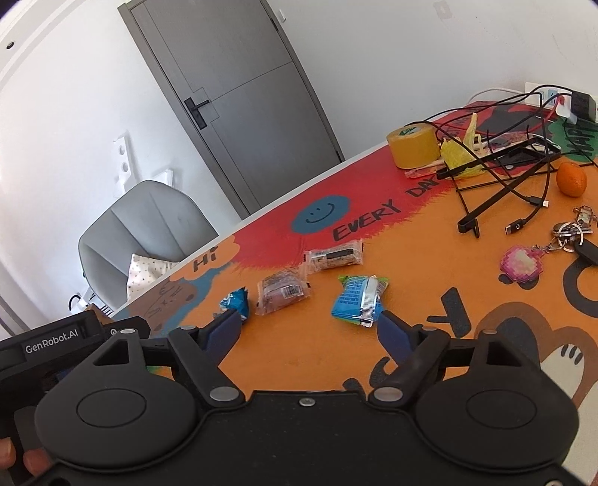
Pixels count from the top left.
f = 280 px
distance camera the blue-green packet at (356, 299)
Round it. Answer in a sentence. The distance from the camera to the blue-green packet at (356, 299) is 9 inches.
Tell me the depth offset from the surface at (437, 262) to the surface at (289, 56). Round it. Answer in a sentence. From the camera, the surface at (289, 56) is more distant than the surface at (437, 262) by 50 inches.
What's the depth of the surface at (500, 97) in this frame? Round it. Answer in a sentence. In this image, the depth of the surface at (500, 97) is roughly 18 inches.
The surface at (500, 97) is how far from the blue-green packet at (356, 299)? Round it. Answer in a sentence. The estimated distance from the surface at (500, 97) to the blue-green packet at (356, 299) is 24 inches.
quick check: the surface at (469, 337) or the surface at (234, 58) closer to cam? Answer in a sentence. Depth-wise, of the surface at (469, 337) and the surface at (234, 58), the nearer is the surface at (469, 337).
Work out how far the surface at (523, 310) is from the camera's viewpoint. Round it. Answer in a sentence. The picture puts the surface at (523, 310) at a depth of 6 inches.
